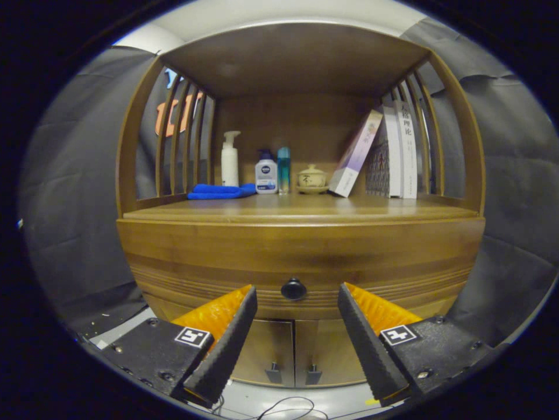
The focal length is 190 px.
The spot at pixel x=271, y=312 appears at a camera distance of 20.8 cm.
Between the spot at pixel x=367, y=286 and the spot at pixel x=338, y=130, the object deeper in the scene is the spot at pixel x=338, y=130.
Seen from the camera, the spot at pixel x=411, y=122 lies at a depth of 31.4 cm.
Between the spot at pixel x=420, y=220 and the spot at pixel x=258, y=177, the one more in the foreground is the spot at pixel x=420, y=220.
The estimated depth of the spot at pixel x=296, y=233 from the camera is 18.9 cm.
